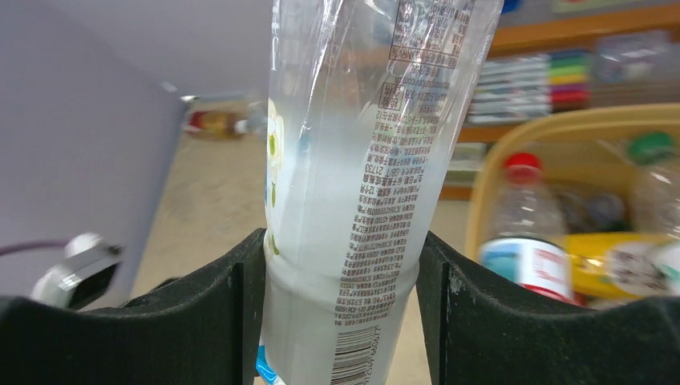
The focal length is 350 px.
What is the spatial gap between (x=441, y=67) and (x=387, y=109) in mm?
17

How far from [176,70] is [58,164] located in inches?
13.55

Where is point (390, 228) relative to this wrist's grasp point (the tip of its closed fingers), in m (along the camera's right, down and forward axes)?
(0.015, -0.007, -0.047)

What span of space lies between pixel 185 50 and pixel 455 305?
878 mm

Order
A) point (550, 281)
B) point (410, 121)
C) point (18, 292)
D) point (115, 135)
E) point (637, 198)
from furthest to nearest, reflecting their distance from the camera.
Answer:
point (115, 135), point (18, 292), point (637, 198), point (550, 281), point (410, 121)

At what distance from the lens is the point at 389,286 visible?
0.113 metres

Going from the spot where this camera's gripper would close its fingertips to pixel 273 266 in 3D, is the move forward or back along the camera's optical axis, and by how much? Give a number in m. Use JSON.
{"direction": "back", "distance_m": 0.036}

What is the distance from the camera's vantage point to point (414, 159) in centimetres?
9.6

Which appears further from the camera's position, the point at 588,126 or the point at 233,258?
the point at 588,126

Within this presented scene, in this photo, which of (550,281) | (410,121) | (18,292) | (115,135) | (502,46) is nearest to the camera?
(410,121)

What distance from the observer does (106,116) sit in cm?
82.1

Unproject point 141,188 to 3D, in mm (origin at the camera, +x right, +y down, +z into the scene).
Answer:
(-542, -24, 909)

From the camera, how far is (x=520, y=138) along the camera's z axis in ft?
1.014

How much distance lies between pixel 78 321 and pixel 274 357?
0.093 meters

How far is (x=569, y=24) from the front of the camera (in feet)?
1.070

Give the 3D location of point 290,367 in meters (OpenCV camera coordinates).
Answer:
(-0.020, 0.061, 0.122)

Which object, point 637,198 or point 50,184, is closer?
point 637,198

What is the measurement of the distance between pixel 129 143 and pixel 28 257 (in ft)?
1.081

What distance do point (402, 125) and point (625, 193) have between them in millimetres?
372

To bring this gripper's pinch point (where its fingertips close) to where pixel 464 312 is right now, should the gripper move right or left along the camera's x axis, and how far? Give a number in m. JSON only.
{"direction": "right", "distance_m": 0.031}

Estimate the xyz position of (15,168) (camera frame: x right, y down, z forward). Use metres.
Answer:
(-0.648, -0.056, 0.670)

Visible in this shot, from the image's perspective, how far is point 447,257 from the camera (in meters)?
0.106

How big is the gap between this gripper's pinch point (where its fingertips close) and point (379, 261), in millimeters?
45

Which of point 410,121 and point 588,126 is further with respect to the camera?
point 588,126

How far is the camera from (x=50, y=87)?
2.347ft

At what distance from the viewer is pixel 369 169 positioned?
9.3 cm

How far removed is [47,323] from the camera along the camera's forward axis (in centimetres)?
4.0
